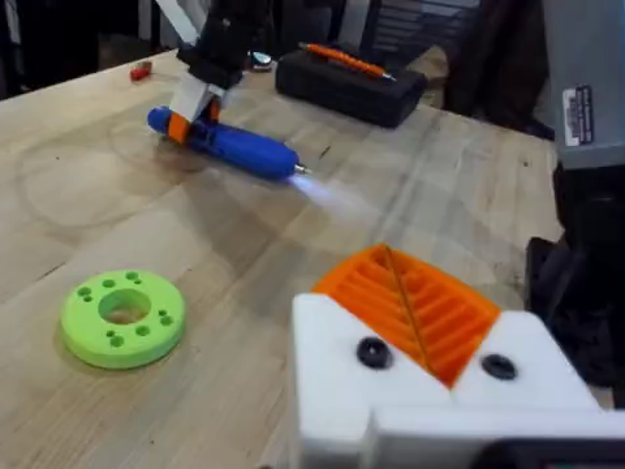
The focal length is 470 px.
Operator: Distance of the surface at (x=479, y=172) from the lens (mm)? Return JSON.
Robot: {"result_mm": 728}
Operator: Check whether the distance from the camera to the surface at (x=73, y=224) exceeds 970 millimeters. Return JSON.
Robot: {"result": false}
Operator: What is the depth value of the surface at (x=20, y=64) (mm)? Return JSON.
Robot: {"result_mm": 2454}
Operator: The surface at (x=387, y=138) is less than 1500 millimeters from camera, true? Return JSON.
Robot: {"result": true}
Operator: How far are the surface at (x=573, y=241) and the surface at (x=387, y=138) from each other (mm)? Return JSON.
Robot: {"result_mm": 392}
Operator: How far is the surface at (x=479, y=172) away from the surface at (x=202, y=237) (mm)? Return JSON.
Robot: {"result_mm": 451}
